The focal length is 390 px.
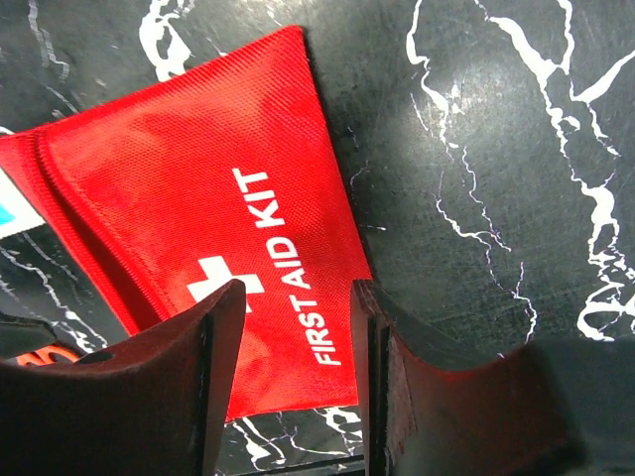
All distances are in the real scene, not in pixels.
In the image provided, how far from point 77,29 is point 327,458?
28.4 cm

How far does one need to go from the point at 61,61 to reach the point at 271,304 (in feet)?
0.43

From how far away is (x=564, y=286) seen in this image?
18.0 centimetres

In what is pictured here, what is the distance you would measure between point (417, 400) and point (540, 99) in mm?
128

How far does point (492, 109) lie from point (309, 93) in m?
0.07

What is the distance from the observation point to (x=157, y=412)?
0.211 feet

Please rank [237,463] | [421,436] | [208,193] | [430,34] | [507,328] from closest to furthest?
[421,436] → [430,34] → [208,193] → [507,328] → [237,463]

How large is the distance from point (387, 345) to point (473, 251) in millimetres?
108

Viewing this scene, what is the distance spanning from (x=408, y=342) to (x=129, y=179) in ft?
0.41

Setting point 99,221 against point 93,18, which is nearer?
point 93,18

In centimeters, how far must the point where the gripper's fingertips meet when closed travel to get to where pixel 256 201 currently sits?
3.7

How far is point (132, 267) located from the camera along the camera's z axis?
0.585 feet

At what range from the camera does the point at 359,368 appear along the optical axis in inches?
4.75

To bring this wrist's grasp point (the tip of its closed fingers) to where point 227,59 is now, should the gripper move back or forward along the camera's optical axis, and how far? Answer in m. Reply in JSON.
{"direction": "back", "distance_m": 0.019}

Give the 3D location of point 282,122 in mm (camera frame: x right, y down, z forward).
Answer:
(-13, -42, 138)

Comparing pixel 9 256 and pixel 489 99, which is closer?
pixel 489 99

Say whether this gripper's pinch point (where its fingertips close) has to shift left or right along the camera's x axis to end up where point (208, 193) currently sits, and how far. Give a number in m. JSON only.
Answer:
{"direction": "left", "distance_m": 0.035}

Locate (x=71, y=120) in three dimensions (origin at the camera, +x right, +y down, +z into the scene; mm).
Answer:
(-92, -45, 144)

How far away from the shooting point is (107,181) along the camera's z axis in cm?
15.1

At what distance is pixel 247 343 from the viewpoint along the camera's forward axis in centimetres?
20.5

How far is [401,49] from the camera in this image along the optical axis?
0.14m

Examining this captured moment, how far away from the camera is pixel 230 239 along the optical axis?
167 mm

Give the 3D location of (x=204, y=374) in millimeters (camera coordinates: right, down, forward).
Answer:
(-27, 32, 93)

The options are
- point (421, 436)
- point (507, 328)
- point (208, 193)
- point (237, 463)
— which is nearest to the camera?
point (421, 436)

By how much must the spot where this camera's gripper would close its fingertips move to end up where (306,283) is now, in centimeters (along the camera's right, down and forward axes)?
(0.3, 0.2, 2.4)

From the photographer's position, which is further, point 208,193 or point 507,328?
point 507,328

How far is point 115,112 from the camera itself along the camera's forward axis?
13.9cm
